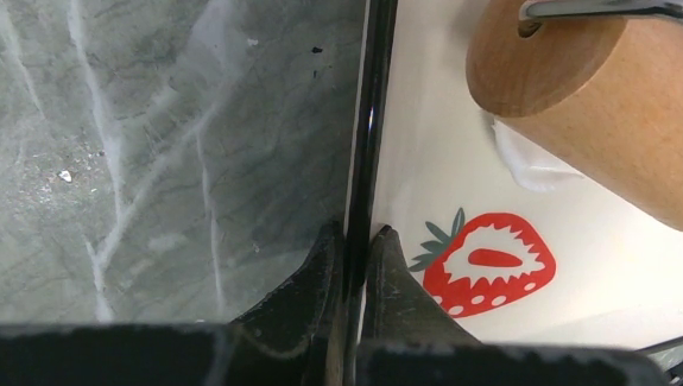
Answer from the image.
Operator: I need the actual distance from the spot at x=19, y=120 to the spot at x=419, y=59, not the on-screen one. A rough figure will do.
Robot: about 91 mm
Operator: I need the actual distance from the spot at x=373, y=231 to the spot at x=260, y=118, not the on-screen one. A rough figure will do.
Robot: about 47 mm
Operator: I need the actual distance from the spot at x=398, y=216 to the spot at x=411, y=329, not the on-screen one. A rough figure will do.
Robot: about 77 mm
